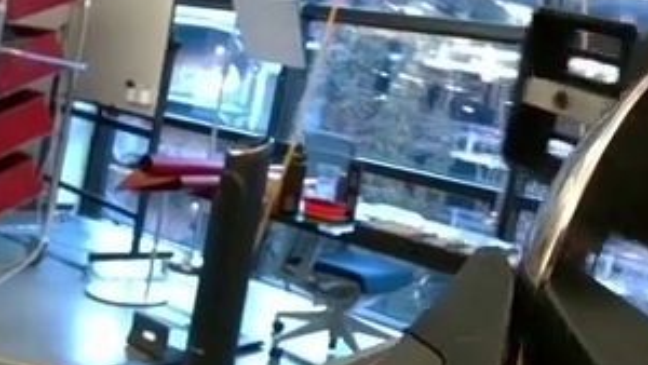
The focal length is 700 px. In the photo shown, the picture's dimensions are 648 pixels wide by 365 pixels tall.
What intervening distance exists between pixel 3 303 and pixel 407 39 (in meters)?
2.284

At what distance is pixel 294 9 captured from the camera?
3.667 metres

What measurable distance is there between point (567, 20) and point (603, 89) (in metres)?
0.026

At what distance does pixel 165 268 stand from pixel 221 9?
1.509m

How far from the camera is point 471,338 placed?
0.234 ft

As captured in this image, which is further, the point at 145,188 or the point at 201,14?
the point at 201,14

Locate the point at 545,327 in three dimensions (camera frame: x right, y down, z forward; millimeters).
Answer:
(27, 17, 82)

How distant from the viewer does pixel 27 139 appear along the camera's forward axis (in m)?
3.881

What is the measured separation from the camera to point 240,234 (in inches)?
82.97

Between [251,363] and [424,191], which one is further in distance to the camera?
[424,191]

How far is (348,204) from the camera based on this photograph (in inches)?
93.29

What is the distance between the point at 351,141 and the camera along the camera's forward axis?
12.609ft

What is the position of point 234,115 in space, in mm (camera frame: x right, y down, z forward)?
(-488, -383, 4080)

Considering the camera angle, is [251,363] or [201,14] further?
[201,14]

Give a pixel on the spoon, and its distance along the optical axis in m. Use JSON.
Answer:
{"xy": [562, 221], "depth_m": 0.094}

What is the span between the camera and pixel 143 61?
392.4 centimetres

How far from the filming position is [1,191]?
3843mm

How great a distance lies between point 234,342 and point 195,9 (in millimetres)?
2618
